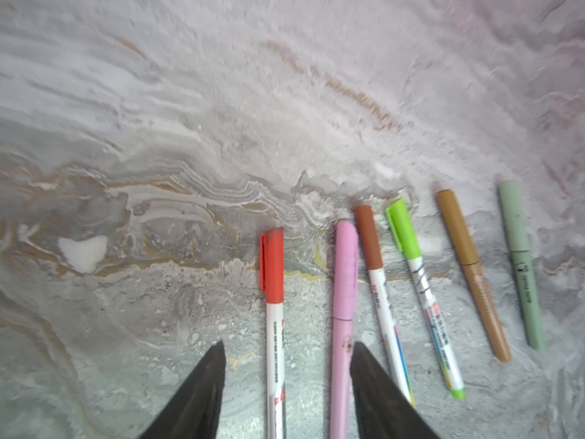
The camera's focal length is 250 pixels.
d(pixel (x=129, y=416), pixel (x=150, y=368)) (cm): 2.2
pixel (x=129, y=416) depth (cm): 12.6
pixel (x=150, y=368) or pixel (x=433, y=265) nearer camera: pixel (x=150, y=368)
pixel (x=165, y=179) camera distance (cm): 14.2
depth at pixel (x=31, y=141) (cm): 12.4
